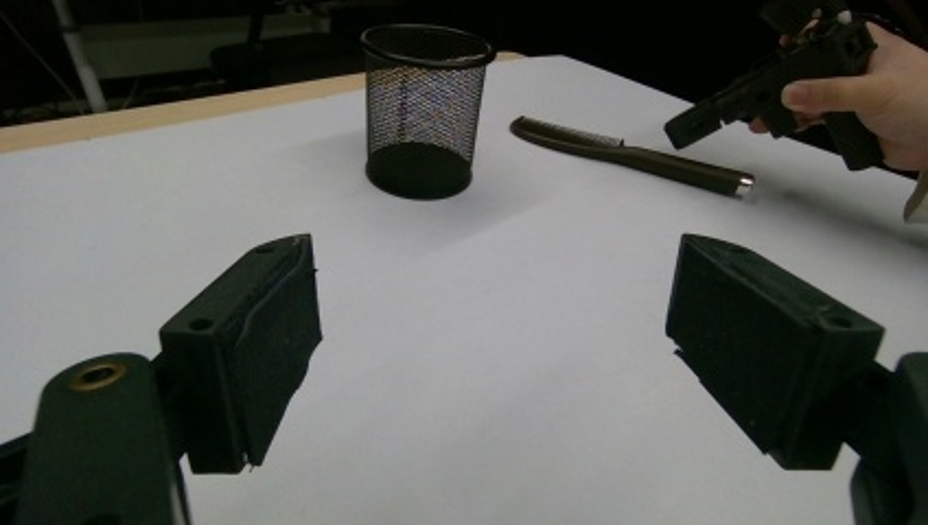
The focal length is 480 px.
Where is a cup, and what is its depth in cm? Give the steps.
Position in the image: (414, 169)
Edges: (366, 111), (478, 111)
Apparent size = 478 - 366 = 112 px
Physical size ≈ 7.6 cm
Depth = focal length · physical size / apparent size = 480 · 7.6 / 112 = 32.6 cm
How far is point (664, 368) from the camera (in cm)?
24.9
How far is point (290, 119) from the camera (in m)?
0.428
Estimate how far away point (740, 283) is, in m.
0.085
